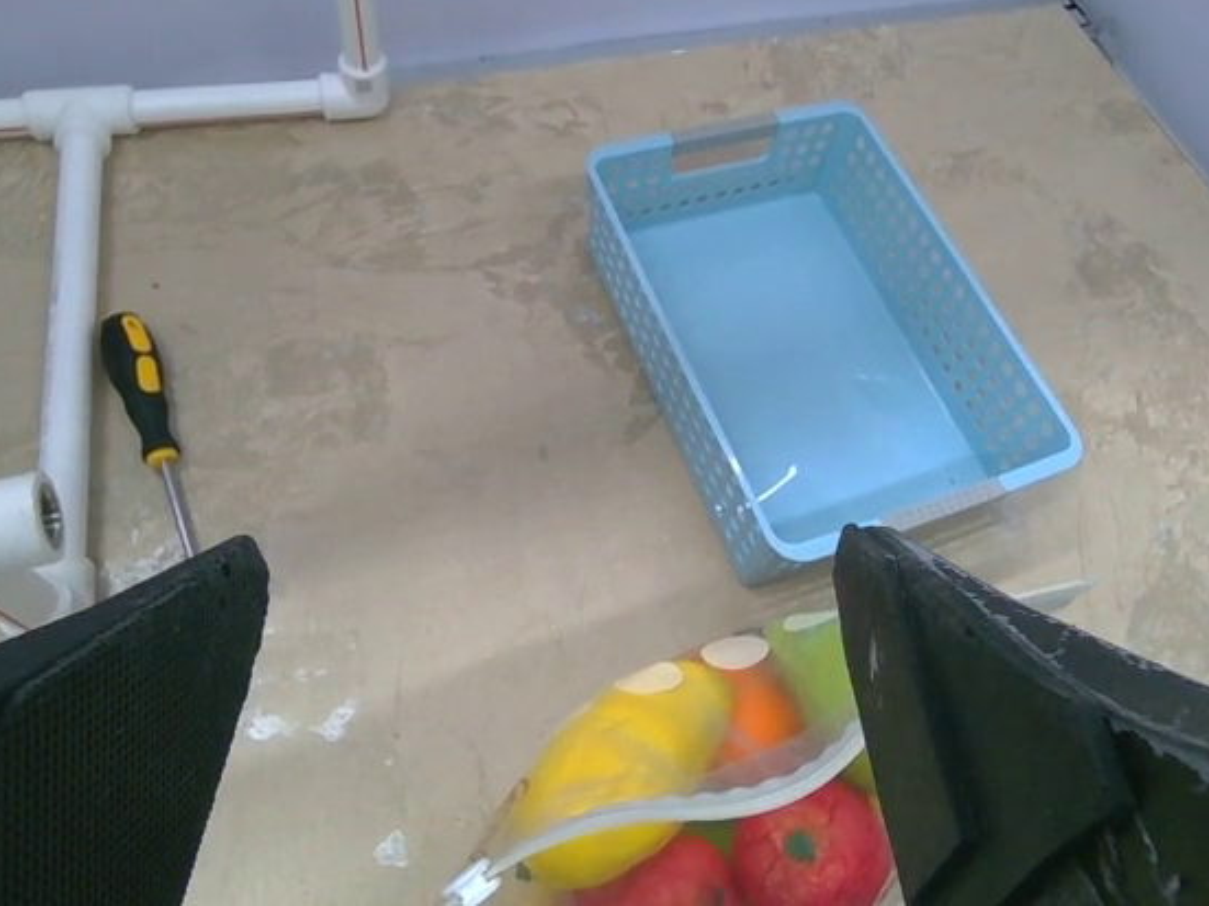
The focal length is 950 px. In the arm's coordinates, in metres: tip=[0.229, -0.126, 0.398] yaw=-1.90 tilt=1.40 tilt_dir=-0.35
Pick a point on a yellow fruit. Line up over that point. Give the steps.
Yellow fruit: pixel (630, 753)
Where the gripper would land: (494, 840)
Gap right in the picture ≈ 0.046 m
Gap up in the picture ≈ 0.014 m
Picture right, in the arm's axes = (cos(yaw), sin(yaw)) = (cos(-1.90), sin(-1.90)) = (-0.323, -0.946)
Picture up, in the arm's axes = (-sin(yaw), cos(yaw)) = (0.946, -0.323)
Move = gap right · picture right + gap up · picture up = 0.046 · (-0.323, -0.946) + 0.014 · (0.946, -0.323) = (-0.002, -0.048) m
Target = tip + move = (0.229, -0.126) + (-0.002, -0.048) = (0.227, -0.174) m
Distance to move = √((-0.002)² + (-0.048)²) = 0.048 m
Lined up before moving (within 0.02 m)? 0.048 ≥ 0.02, so no
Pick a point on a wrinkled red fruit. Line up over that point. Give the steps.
Wrinkled red fruit: pixel (810, 850)
Where the gripper would land: (494, 840)
Gap right in the picture ≈ 0.117 m
Gap up in the picture ≈ -0.017 m
Picture right, in the arm's axes = (cos(yaw), sin(yaw)) = (cos(-1.90), sin(-1.90)) = (-0.323, -0.946)
Picture up, in the arm's axes = (-sin(yaw), cos(yaw)) = (0.946, -0.323)
Move = gap right · picture right + gap up · picture up = 0.117 · (-0.323, -0.946) + (-0.017) · (0.946, -0.323) = (-0.054, -0.105) m
Target = tip + move = (0.229, -0.126) + (-0.054, -0.105) = (0.175, -0.231) m
Distance to move = √((-0.054)² + (-0.105)²) = 0.118 m
Lined up before moving (within 0.02 m)? 0.118 ≥ 0.02, so no
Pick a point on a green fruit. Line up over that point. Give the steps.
Green fruit: pixel (804, 637)
Where the gripper would land: (494, 840)
Gap right in the picture ≈ 0.127 m
Gap up in the picture ≈ 0.069 m
Picture right, in the arm's axes = (cos(yaw), sin(yaw)) = (cos(-1.90), sin(-1.90)) = (-0.323, -0.946)
Picture up, in the arm's axes = (-sin(yaw), cos(yaw)) = (0.946, -0.323)
Move = gap right · picture right + gap up · picture up = 0.127 · (-0.323, -0.946) + 0.069 · (0.946, -0.323) = (0.024, -0.142) m
Target = tip + move = (0.229, -0.126) + (0.024, -0.142) = (0.253, -0.268) m
Distance to move = √(0.024² + (-0.142)²) = 0.144 m
Lined up before moving (within 0.02 m)? 0.144 ≥ 0.02, so no
